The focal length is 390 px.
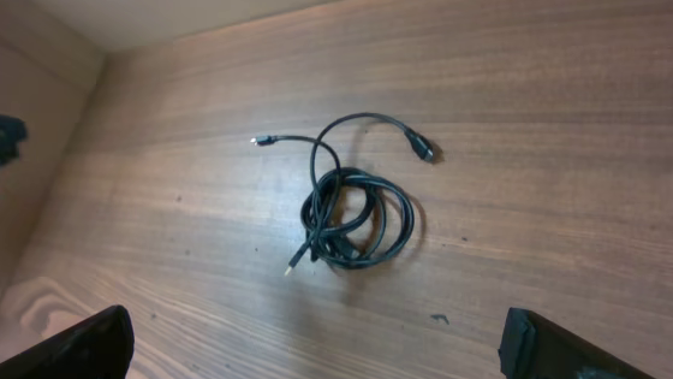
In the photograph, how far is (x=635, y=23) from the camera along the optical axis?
0.412 m

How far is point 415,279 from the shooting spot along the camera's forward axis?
42.6 cm

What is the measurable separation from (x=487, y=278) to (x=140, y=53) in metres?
0.888

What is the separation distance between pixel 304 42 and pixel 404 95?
0.224 metres

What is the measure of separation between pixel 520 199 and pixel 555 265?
0.072 metres

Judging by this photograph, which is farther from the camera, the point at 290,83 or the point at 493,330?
the point at 290,83

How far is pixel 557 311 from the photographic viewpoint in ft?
1.177

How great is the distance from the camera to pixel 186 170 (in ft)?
2.183

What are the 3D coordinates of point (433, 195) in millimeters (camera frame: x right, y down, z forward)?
(110, 7, 448)

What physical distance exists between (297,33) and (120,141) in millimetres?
444

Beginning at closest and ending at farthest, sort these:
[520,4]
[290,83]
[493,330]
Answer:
[493,330] < [520,4] < [290,83]

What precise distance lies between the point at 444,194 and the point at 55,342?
41.3cm

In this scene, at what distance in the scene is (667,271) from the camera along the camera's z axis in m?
0.334

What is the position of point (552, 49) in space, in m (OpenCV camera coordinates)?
(0.243, -0.158, 0.443)

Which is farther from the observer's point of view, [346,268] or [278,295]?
[278,295]

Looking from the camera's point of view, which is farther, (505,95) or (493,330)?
(505,95)

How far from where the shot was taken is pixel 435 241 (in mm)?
431

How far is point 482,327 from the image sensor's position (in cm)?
38.1

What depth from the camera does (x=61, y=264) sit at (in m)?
0.747

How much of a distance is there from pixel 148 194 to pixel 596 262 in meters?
0.669

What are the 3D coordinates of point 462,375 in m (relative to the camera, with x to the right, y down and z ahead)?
(0.119, 0.177, 0.375)

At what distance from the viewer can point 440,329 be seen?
0.398m

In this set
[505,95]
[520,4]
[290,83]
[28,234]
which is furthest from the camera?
[28,234]
